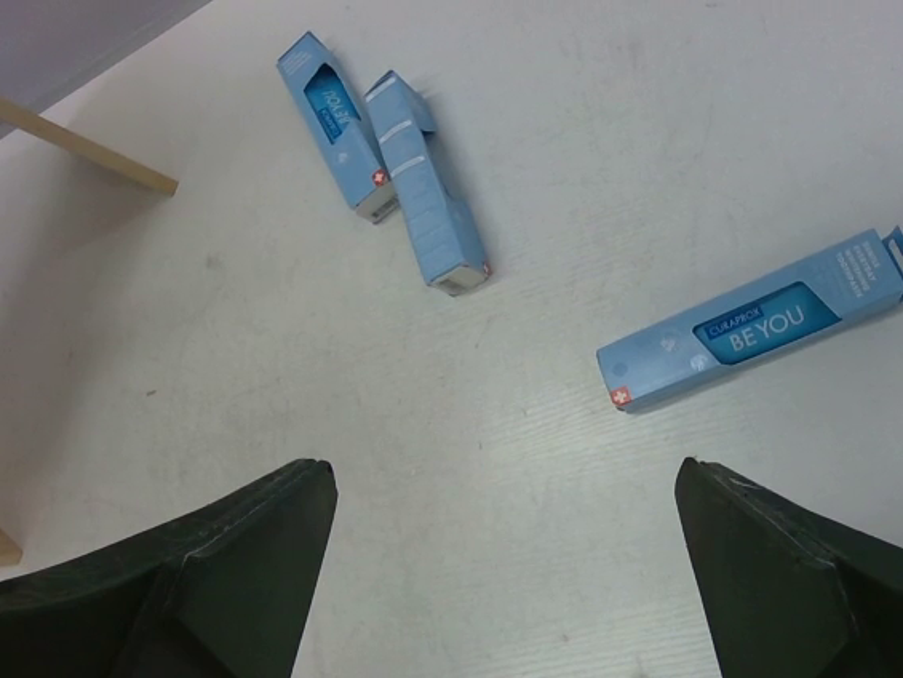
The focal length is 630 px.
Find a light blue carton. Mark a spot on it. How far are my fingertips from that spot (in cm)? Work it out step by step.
Where the fingertips would meet: at (493, 461), depth ≈ 14.9 cm
Light blue carton: at (852, 280), depth ≈ 31.6 cm
Forward = object depth − fingertip depth = 31.6 − 14.9 = 16.7 cm
Right of the fingertips ≈ 17.8 cm
Down from the fingertips ≈ -7.0 cm
Total distance = √(forward² + right² + down²) = √(16.7² + 17.8² + (-7.0)²) = 25.4 cm
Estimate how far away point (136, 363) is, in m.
0.568
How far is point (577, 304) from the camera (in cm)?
40.9
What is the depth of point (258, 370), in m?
0.509
